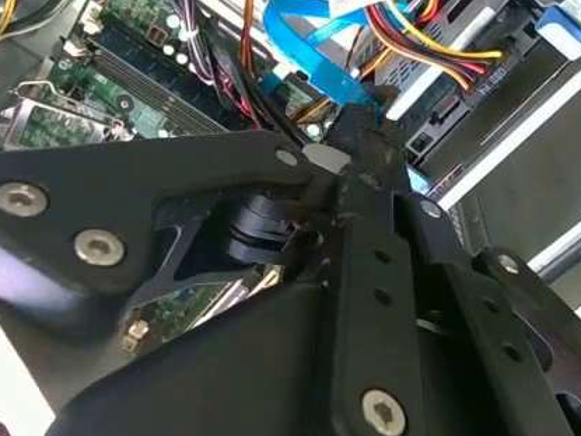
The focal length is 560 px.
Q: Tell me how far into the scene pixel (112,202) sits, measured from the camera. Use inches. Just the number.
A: 3.2
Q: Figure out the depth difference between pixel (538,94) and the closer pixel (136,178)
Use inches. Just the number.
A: 4.0
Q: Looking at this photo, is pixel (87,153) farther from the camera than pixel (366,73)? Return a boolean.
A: False
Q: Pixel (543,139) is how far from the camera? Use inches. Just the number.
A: 11.3
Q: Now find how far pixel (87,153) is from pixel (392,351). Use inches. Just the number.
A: 2.1
